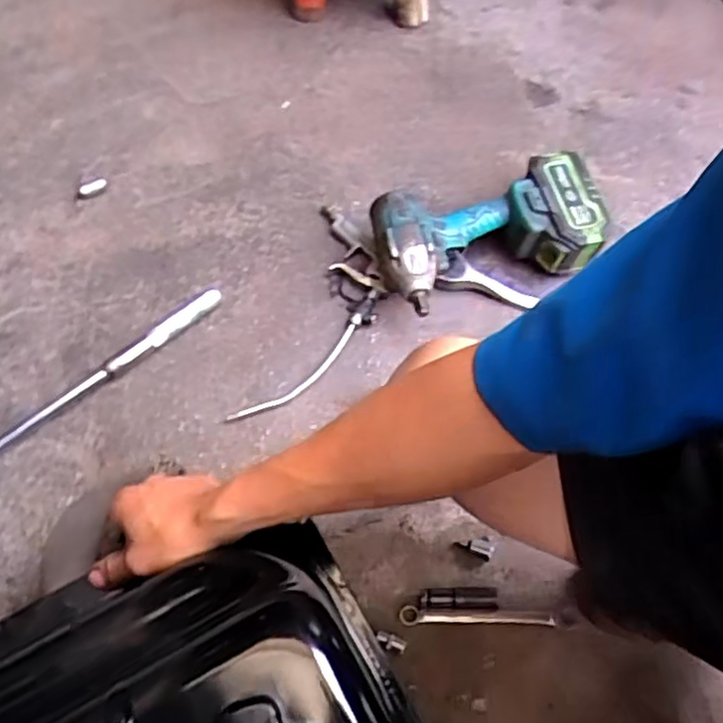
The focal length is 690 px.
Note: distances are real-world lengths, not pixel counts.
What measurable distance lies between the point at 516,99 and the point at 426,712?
768 millimetres

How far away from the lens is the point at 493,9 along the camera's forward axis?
1.03 metres

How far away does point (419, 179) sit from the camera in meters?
0.90

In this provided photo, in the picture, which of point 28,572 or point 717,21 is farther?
point 717,21

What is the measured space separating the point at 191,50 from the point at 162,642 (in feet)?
2.76

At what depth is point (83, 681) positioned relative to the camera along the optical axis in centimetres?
40.1

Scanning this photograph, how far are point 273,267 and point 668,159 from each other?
1.780 ft

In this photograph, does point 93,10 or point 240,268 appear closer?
point 240,268

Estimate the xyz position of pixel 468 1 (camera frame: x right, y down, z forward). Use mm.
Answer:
(157, -524, 1042)

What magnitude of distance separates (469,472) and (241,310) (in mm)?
480

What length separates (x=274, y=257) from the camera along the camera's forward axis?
0.84 m

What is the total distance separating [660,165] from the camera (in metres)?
0.92

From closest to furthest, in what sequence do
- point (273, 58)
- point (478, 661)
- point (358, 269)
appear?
point (478, 661), point (358, 269), point (273, 58)

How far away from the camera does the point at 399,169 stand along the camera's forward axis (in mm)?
916

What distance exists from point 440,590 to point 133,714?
1.278 ft

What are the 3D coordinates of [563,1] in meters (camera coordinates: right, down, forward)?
(0.296, -0.523, 1.032)

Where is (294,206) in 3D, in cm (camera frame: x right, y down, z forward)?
(-8.2, -19.2, 88.2)

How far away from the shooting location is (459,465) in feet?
1.28

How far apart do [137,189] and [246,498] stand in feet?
1.91

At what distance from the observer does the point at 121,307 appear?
82.0 cm

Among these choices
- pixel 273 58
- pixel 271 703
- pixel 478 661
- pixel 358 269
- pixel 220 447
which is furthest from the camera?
pixel 273 58

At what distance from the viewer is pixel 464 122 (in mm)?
933
